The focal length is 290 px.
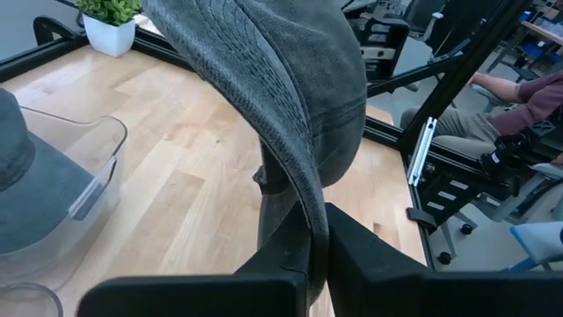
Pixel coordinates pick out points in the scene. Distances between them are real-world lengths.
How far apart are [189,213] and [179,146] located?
0.133m

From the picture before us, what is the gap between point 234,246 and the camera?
0.370 meters

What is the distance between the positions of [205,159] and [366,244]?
0.420m

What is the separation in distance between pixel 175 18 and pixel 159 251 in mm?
324

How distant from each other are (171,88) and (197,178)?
0.787 feet

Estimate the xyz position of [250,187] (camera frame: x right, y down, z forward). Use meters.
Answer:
(-0.053, 0.042, 0.450)

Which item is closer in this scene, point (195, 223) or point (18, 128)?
point (18, 128)

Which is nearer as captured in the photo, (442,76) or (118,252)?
(118,252)

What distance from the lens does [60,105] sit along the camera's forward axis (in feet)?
1.464

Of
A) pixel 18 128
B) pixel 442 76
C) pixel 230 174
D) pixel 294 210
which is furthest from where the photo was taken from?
pixel 442 76

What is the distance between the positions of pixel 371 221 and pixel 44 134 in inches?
20.25

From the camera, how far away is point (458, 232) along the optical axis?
180.7 centimetres

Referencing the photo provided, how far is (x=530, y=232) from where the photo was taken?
2.467 feet

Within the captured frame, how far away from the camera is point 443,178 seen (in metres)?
0.711

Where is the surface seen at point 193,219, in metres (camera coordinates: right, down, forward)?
(-0.121, 0.078, 0.379)

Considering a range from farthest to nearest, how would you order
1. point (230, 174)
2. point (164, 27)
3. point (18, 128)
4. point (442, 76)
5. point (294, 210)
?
1. point (442, 76)
2. point (230, 174)
3. point (18, 128)
4. point (294, 210)
5. point (164, 27)

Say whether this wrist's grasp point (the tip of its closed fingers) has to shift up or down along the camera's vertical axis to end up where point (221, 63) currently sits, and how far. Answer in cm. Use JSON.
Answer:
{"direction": "up", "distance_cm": 4.3}

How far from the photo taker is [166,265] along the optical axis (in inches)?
12.82

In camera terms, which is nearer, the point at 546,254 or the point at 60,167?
the point at 60,167

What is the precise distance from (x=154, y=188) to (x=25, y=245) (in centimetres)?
15.7

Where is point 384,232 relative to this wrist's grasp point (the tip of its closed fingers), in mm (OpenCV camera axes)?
(160, 100, 368)

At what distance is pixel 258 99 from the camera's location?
0.074 meters

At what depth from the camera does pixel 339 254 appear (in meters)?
0.073

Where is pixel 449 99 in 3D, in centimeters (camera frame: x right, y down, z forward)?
(35.5, -13.1, 60.5)

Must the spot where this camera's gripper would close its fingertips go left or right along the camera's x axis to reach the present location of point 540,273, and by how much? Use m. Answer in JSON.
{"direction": "right", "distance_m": 0.022}

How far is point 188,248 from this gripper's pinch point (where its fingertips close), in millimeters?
285

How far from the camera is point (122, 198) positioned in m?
0.368
